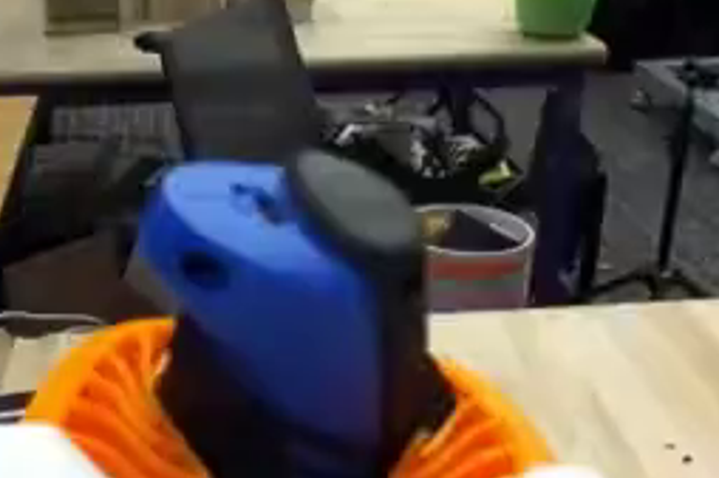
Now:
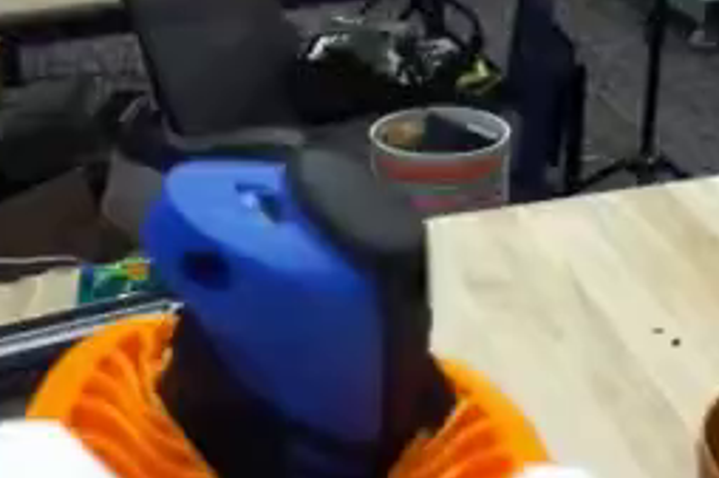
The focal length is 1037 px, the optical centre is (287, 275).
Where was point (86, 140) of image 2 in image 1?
[112, 202]
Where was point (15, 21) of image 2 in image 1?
[56, 81]
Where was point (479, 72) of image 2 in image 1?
[502, 171]
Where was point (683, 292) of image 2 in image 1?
[696, 410]
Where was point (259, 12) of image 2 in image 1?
[292, 95]
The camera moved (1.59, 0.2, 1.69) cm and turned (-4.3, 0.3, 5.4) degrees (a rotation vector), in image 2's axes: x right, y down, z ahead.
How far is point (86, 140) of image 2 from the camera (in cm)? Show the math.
Match in image 1: (112, 202)
Lens distortion: small
With the camera's turn undone = (112, 202) rotated by (4.3, -0.3, -5.4) degrees = (95, 141)
Disparity in x = 95 - 86 = 9 px, too small to triangulate
Depth by eye ~ 283.3 cm
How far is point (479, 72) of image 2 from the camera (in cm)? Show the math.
Match in image 1: (502, 171)
Lens distortion: small
With the camera's turn undone = (502, 171) rotated by (4.3, -0.3, -5.4) degrees = (484, 72)
Disparity in x = 484 - 479 = 5 px, too small to triangulate
Depth by eye ~ 275.2 cm
